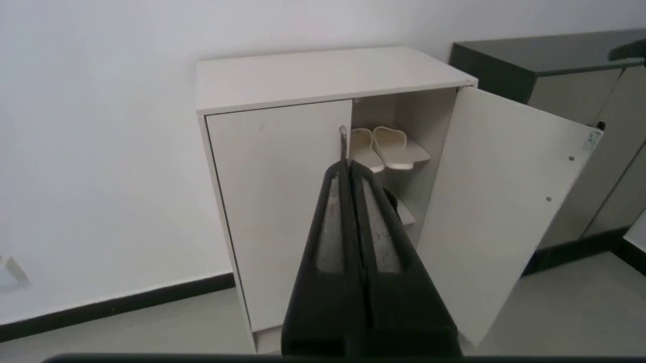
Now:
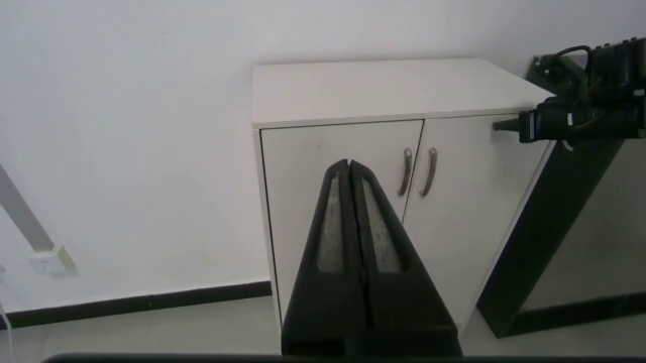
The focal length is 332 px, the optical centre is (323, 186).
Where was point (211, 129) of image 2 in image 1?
[161, 125]
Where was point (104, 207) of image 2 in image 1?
[55, 212]
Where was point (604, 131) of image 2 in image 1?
moved
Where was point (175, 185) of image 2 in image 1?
[128, 183]
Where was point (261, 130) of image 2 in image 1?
[206, 116]
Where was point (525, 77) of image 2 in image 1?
[447, 61]
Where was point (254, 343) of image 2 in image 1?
[223, 333]
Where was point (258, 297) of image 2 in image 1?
[222, 291]
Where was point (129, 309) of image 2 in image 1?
[91, 316]
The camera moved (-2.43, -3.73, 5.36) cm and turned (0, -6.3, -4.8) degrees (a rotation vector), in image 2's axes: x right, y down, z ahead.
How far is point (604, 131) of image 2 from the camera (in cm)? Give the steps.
Same point in image 1: it moved, so can't triangulate
Depth by eye ≈ 38.2 cm
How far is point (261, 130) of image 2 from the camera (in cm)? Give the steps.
Same point in image 1: (206, 116)
Lens distortion: small
Without the rotation = (206, 116) rotated by (0, 6.3, 4.8) degrees = (252, 110)
Shift in y = 110 - 130 = -20 px
Pixels from centre = 110 - 186 = -76 px
Depth = (focal length × move down - pixels from centre × move ahead) / shift = (332 × (-3.73) - (-76) × 5.36) / (-20) = (-1238.36 - (-407.36)) / (-20) = -831 / (-20) = 41.5 cm
